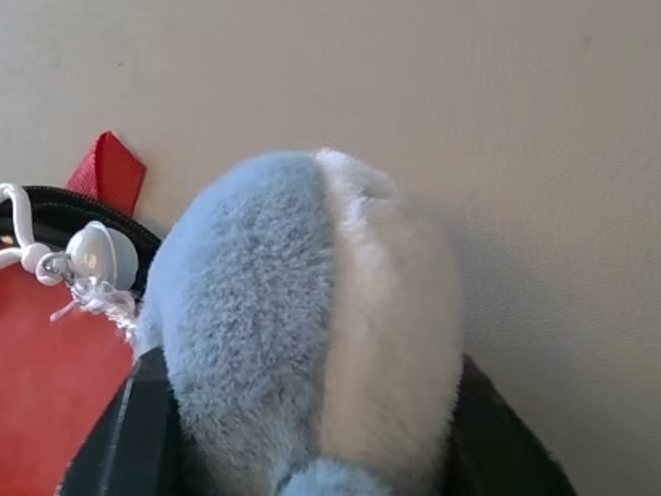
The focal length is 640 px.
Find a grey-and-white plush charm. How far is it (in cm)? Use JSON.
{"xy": [298, 306], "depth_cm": 9.2}
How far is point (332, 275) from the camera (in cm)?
9.2
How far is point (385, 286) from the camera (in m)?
0.09
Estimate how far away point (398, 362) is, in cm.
8.9
